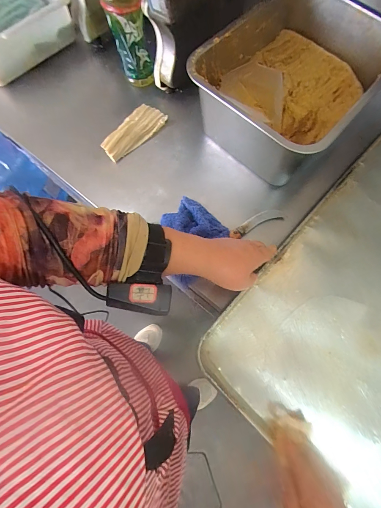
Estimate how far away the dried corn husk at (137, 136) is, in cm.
52.9
